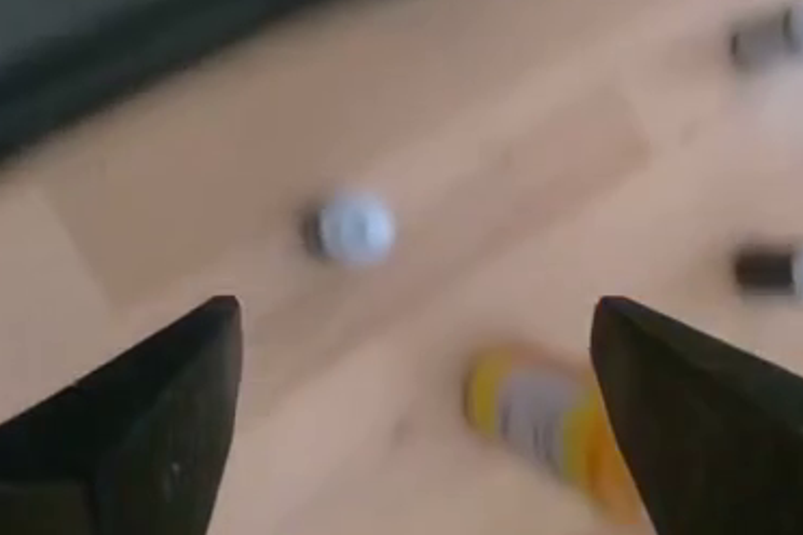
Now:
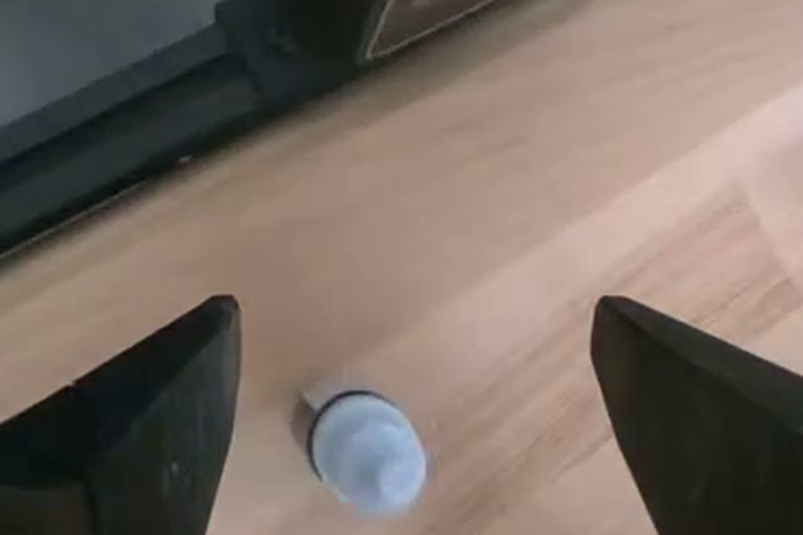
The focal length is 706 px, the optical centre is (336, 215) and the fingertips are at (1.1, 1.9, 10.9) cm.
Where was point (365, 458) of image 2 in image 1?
[359, 219]
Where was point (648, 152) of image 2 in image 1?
[553, 49]
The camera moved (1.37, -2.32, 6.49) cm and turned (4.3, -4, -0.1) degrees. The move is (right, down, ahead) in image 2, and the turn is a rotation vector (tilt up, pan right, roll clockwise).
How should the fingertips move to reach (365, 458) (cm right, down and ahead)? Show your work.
Match in image 1: (359, 219)
Lens distortion: small
With the camera's turn undone = (359, 219) rotated by (-4.3, 4, 0.1) degrees = (409, 272)
Disparity in y = 272 − 458 = -186 px
Pixels from centre = 272 − 215 = 57 px
Depth = (focal length × move down − pixels from centre × move ahead) / disparity = (706 × (-2.32) − 57 × 6.49) / (-186) = (-1637.92 − 369.93) / (-186) = -2007.85 / (-186) = 10.8 cm
Right of the camera = (x − centre x) × depth / focal length = (365 − 336) × 10.8 / 706 = 0.4 cm
Down from the camera = (y − centre y) × depth / focal length = (458 − 215) × 10.8 / 706 = 3.7 cm
Offset = (right, down, depth) − fingertips = (0.4, 3.7, 10.8) − (1.1, 1.9, 10.9) = (-0.7, 1.8, -0.1) cm
Between the fingers? maybe
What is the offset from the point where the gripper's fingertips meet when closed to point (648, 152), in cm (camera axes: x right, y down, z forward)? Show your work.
Match in image 1: (553, 49)
Lens distortion: small
With the camera's turn undone = (553, 49) rotated by (-4.3, 4, 0.1) degrees = (605, 101)
Disparity in y = 101 − 152 = -51 px
Pixels from centre = 101 − 215 = -114 px
Depth = (focal length × move down − pixels from centre × move ahead) / disparity = (706 × (-2.32) − (-114) × 6.49) / (-51) = (-1637.92 − (-739.86)) / (-51) = -898.06 / (-51) = 17.6 cm
Right of the camera = (x − centre x) × depth / focal length = (648 − 336) × 17.6 / 706 = 7.8 cm
Down from the camera = (y − centre y) × depth / focal length = (152 − 215) × 17.6 / 706 = -1.6 cm
Offset = (right, down, depth) − fingertips = (7.8, -1.6, 17.6) − (1.1, 1.9, 10.9) = (6.7, -3.5, 6.7) cm
Between the fingers? no
